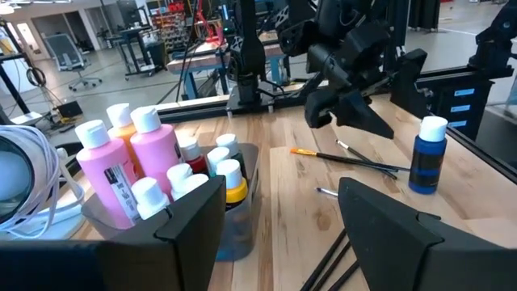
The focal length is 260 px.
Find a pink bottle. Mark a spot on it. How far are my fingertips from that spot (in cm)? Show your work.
Where the fingertips would meet: pixel (284, 193), depth ≈ 11.0 cm
Pink bottle: pixel (102, 158), depth ≈ 26.9 cm
Ahead = object depth - fingertip depth = 26.9 - 11.0 = 15.9 cm
Right of the fingertips ≈ -17.3 cm
Down from the fingertips ≈ -0.8 cm
Distance = sqrt(ahead^2 + right^2 + down^2) = sqrt(15.9^2 + (-17.3)^2 + (-0.8)^2) = 23.5 cm
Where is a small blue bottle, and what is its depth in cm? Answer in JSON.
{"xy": [430, 140], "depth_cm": 30.0}
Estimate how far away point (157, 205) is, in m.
0.278
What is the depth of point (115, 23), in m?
4.831
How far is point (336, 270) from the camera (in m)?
0.258
